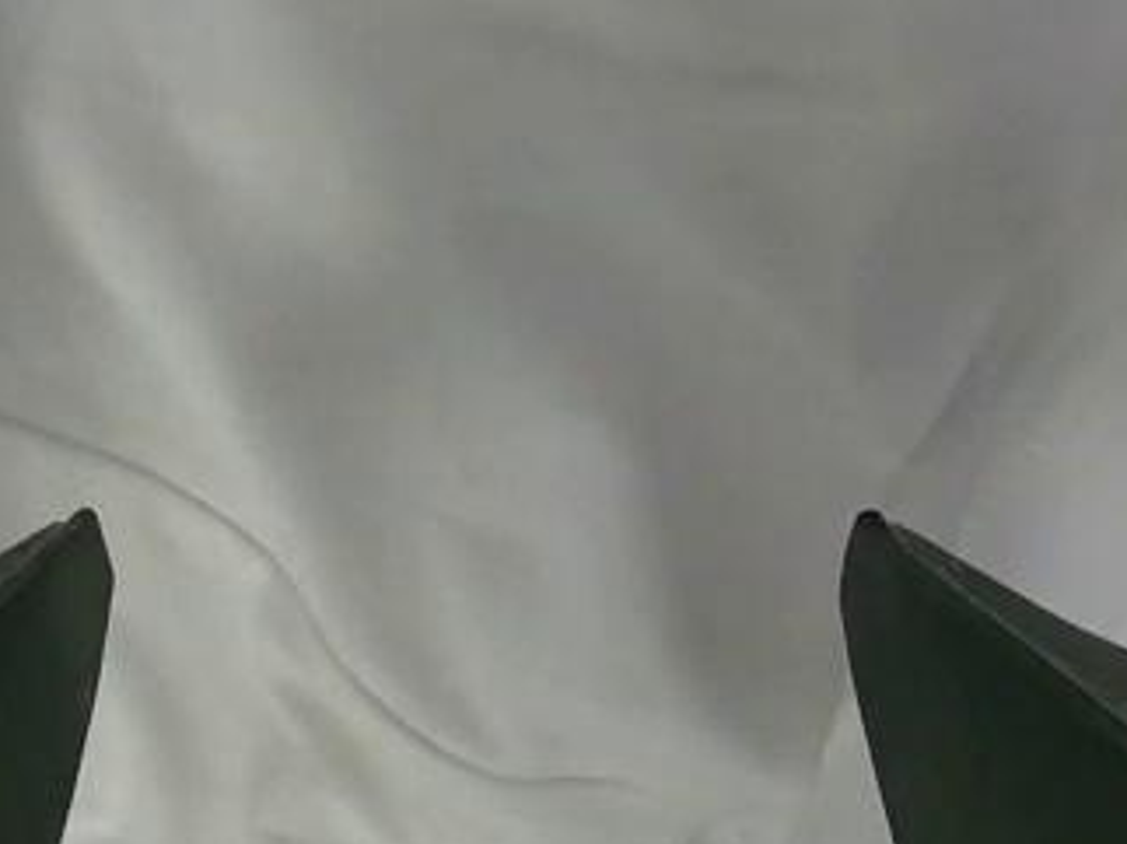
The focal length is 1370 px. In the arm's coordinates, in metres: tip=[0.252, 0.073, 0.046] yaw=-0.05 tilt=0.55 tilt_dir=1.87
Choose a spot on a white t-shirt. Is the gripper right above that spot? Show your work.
White t-shirt: at (474, 78)
Going straight down, the gripper lands at: (529, 421)
Gap right in the image ≈ -0.007 m
Gap up in the image ≈ 0.046 m
Image right, in the arm's axes = (cos(yaw), sin(yaw)) = (cos(-0.05), sin(-0.05)) = (0.999, -0.050)
Image up, in the arm's axes = (-sin(yaw), cos(yaw)) = (0.050, 0.999)
Move = gap right · image right + gap up · image up = -0.007 · (0.999, -0.050) + 0.046 · (0.050, 0.999) = (-0.005, 0.046) m
Target = tip + move = (0.252, 0.073) + (-0.005, 0.046) = (0.247, 0.119) m
Distance to move = √((-0.005)² + 0.046²) = 0.046 m
Lined up (within 0.02 m)? 0.046 ≥ 0.02, so no
